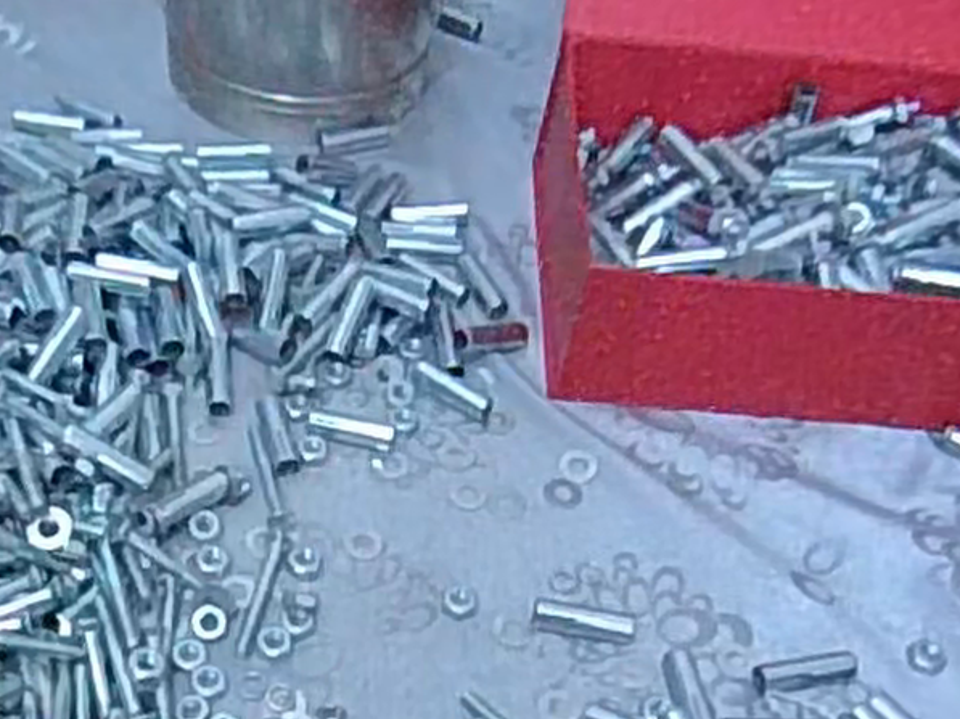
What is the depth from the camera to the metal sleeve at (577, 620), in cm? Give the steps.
Edge pixels: (531, 613), (636, 634)
Real size across the view ~ 4.2 cm
Apparent size = sqrt((636 - 531)**2 + (634 - 613)**2) = 107 px
Focal length ~ 1210 px
Distance = focal length * real size / apparent size = 1210 * 4.2 / 107 = 47.5 cm
